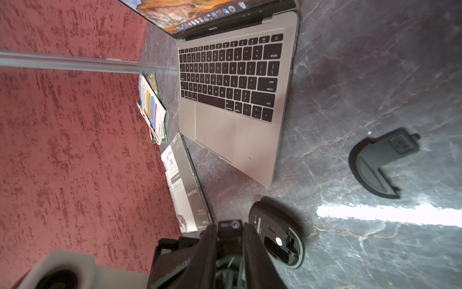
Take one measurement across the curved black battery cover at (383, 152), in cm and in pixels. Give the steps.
Physical span ≈ 5.8 cm
Edge pixels: (368, 190), (392, 131)
Apparent span = sqrt((392 - 368)^2 + (190 - 131)^2) = 64 px
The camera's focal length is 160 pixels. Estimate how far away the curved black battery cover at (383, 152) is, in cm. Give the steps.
Depth = focal length * physical span / apparent span = 160 * 5.8 / 64 = 14.5 cm
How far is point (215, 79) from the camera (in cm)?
29.9
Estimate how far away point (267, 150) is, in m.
0.24
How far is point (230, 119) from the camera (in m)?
0.29
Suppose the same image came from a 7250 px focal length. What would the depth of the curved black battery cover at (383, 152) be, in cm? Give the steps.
Depth = focal length * physical span / apparent span = 7250 * 5.8 / 64 = 657.0 cm
